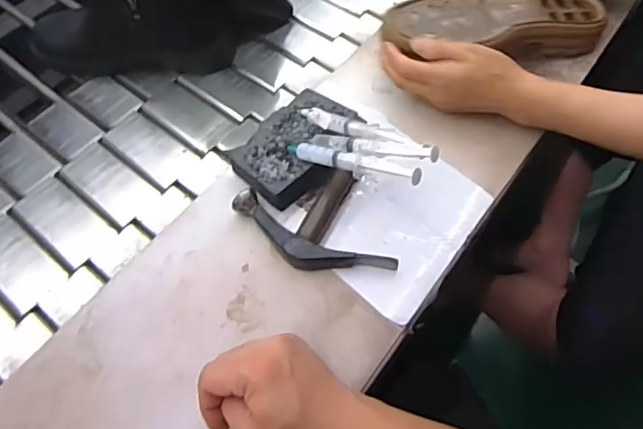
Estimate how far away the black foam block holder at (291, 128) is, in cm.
56.2
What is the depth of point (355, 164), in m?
0.489
